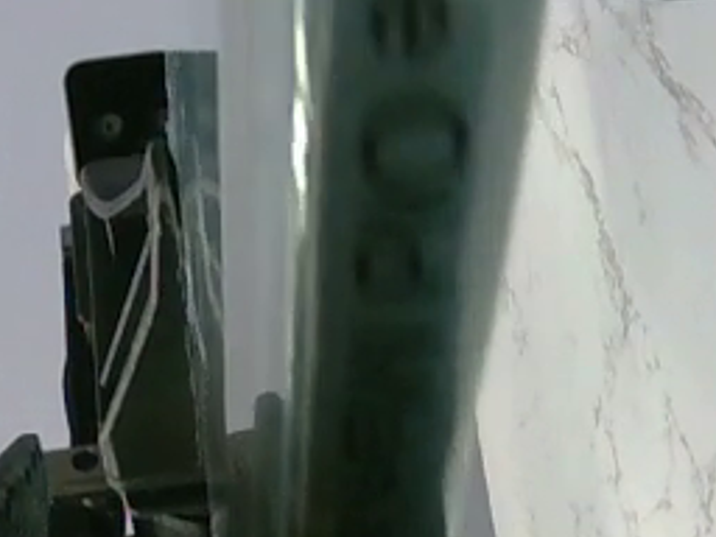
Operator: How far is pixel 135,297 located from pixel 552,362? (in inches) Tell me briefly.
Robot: Taking depth into account, pixel 135,297 and pixel 552,362 are 16.4 inches apart.
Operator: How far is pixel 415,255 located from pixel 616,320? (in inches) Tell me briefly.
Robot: Taking depth into account, pixel 415,255 and pixel 616,320 are 18.6 inches apart.
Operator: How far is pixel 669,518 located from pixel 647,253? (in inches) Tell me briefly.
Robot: Taking depth into account, pixel 669,518 and pixel 647,253 are 4.8 inches apart.
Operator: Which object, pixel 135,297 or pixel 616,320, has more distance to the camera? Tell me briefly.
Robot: Of pixel 135,297 and pixel 616,320, the camera is farther from pixel 616,320.
